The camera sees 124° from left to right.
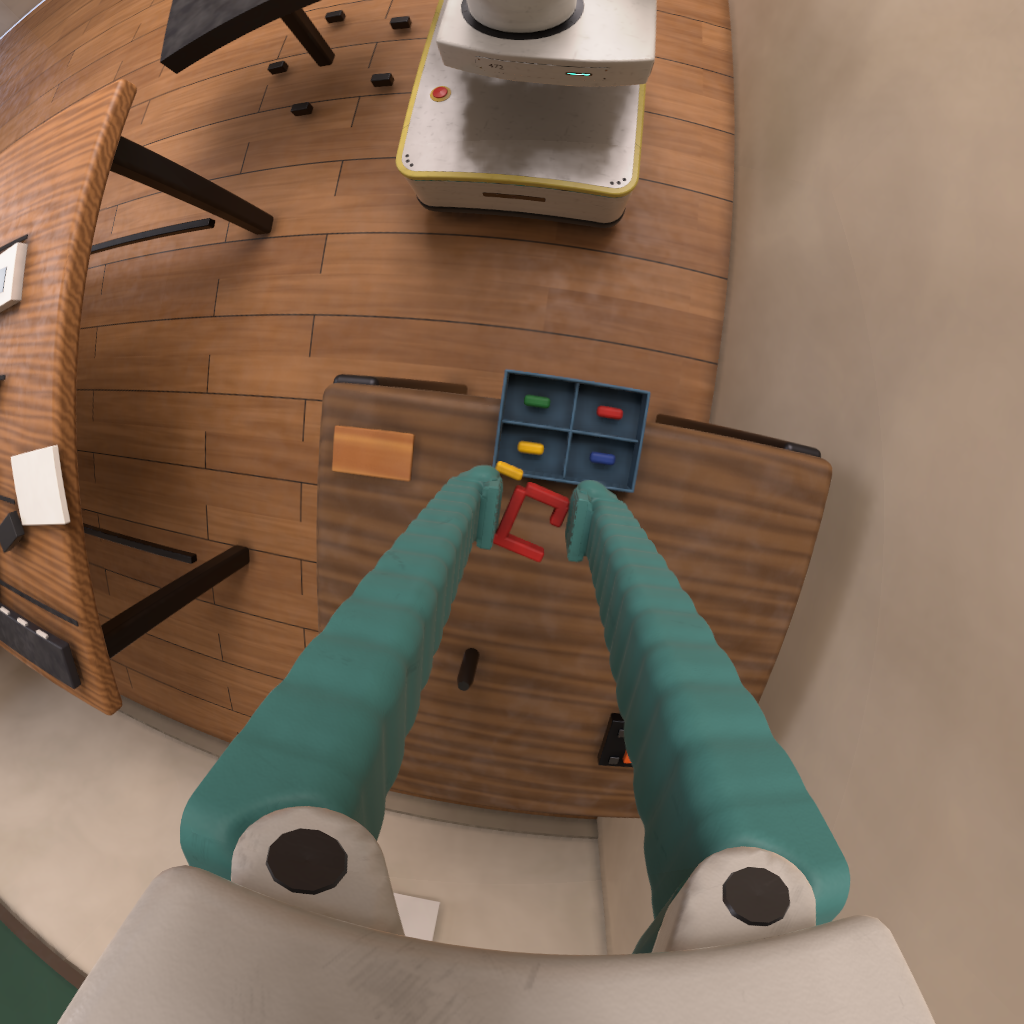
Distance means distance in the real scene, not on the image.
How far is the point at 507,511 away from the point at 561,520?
3.5 centimetres

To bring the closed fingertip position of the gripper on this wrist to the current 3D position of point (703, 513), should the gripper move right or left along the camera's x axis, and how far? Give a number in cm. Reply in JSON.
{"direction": "right", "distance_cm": 19.0}

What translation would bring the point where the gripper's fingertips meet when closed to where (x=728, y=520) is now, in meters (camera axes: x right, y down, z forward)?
(0.221, 0.009, 0.175)

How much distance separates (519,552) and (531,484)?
0.045 metres

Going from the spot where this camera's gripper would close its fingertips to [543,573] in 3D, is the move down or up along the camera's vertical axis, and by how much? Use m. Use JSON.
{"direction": "down", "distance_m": 0.066}

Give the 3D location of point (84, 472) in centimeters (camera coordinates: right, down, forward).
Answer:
(-168.5, -15.6, 132.5)

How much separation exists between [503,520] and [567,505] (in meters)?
0.042

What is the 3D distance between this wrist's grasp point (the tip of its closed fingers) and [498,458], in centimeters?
18.2

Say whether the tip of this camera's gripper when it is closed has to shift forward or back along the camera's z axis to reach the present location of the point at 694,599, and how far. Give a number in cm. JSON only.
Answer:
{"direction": "forward", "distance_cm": 20.0}

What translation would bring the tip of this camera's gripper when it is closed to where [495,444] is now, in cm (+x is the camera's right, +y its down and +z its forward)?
(-3.0, -6.4, 14.6)

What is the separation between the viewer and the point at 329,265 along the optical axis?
3.668ft

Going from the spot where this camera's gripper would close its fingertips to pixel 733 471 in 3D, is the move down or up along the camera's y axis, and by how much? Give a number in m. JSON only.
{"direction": "up", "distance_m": 0.043}

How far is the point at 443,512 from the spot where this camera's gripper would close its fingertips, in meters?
0.106

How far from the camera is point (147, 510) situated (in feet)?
4.395

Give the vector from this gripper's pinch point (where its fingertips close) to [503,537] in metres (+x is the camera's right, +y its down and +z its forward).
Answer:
(-0.020, 0.017, 0.006)

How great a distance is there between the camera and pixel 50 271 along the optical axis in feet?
1.446

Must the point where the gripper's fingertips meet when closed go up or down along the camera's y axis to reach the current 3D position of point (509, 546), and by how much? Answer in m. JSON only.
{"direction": "down", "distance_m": 0.023}

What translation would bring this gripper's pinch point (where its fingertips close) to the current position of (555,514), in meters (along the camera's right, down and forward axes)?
(0.014, 0.002, 0.000)

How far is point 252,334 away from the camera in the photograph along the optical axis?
117.5cm

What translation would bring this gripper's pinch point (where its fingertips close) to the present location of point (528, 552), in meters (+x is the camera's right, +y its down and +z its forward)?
(-0.003, 0.027, 0.007)
